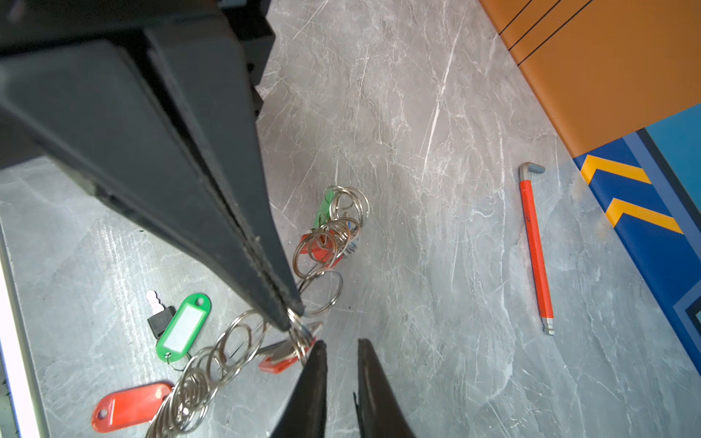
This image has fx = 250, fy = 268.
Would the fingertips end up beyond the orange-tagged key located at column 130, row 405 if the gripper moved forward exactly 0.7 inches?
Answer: No
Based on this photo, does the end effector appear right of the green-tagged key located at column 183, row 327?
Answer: Yes
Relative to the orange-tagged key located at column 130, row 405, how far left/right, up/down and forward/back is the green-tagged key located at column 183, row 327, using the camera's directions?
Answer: 1.1 inches to the right, 1.8 inches up and 0.6 inches forward
